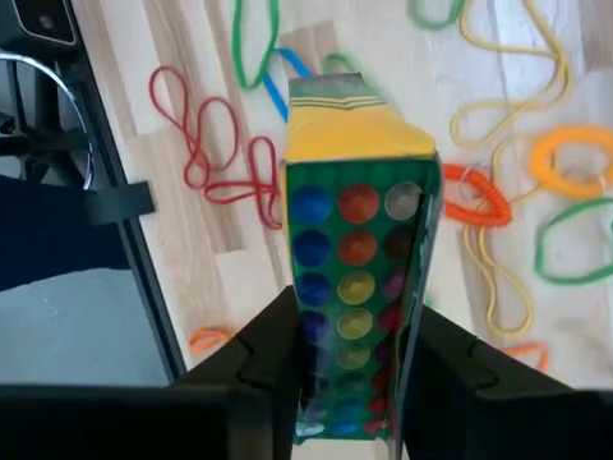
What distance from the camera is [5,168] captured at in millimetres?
1202

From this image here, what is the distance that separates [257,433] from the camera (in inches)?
1.99

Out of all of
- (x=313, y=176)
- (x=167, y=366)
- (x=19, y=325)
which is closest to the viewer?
(x=313, y=176)

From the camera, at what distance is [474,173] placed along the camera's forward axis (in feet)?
0.885

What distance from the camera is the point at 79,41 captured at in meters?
0.297

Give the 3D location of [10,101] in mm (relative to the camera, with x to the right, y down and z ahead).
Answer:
(-833, -362, 1158)

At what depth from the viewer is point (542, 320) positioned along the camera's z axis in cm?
28.4

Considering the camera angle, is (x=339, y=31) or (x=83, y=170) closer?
(x=339, y=31)

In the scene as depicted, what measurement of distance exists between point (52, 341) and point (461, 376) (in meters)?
1.696

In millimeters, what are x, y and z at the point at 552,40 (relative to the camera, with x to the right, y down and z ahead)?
(146, -113, 246)

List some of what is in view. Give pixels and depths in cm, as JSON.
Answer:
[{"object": "green-yellow printed packet", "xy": [356, 217], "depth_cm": 7.1}]

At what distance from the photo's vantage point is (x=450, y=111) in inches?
10.47

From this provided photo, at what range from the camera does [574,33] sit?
0.244 metres

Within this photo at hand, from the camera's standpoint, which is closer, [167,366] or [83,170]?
[167,366]

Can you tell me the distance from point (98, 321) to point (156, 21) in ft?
4.338

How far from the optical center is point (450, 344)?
0.072 metres

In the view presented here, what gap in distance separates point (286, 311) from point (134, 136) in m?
0.271

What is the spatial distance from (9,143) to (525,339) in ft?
3.971
